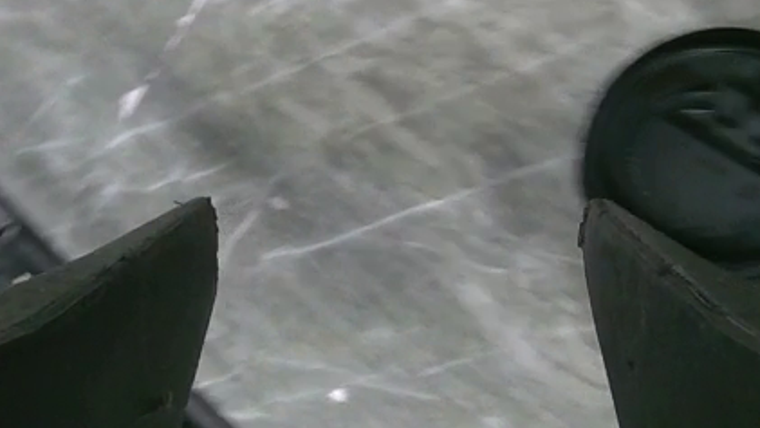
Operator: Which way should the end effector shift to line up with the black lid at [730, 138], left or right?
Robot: right
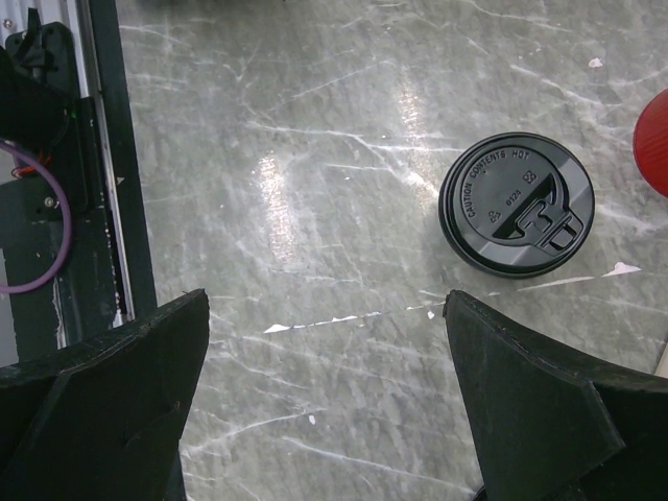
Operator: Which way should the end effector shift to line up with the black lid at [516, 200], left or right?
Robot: right
